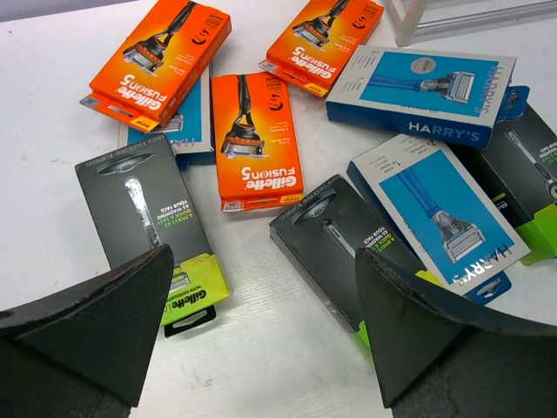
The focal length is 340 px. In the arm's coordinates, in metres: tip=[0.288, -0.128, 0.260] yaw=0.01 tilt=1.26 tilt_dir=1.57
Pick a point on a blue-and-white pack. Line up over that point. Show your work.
Blue-and-white pack: pixel (444, 96)
Going straight down, the gripper lands at: (270, 308)
Gap right in the image ≈ 0.190 m
Gap up in the image ≈ 0.223 m
Image right, in the arm's axes = (cos(yaw), sin(yaw)) = (cos(0.01), sin(0.01)) = (1.000, 0.010)
Image up, in the arm's axes = (-sin(yaw), cos(yaw)) = (-0.010, 1.000)
Move = gap right × image right + gap up × image up = 0.190 × (1.000, 0.010) + 0.223 × (-0.010, 1.000) = (0.188, 0.225) m
Goal = tip + move = (0.288, -0.128) + (0.188, 0.225) = (0.476, 0.097) m
Length of the move = √(0.188² + 0.225²) = 0.293 m
Lined up to begin with (within 0.02 m)? 0.293 ≥ 0.02, so no
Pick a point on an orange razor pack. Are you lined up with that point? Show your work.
Orange razor pack: pixel (256, 147)
Going straight down, the gripper lands at: (270, 308)
Gap right in the image ≈ -0.021 m
Gap up in the image ≈ 0.187 m
Image right, in the arm's axes = (cos(yaw), sin(yaw)) = (cos(0.01), sin(0.01)) = (1.000, 0.010)
Image up, in the arm's axes = (-sin(yaw), cos(yaw)) = (-0.010, 1.000)
Move = gap right × image right + gap up × image up = -0.021 × (1.000, 0.010) + 0.187 × (-0.010, 1.000) = (-0.023, 0.187) m
Goal = tip + move = (0.288, -0.128) + (-0.023, 0.187) = (0.265, 0.059) m
Length of the move = √((-0.023)² + 0.187²) = 0.188 m
Lined up (within 0.02 m)? 0.188 ≥ 0.02, so no
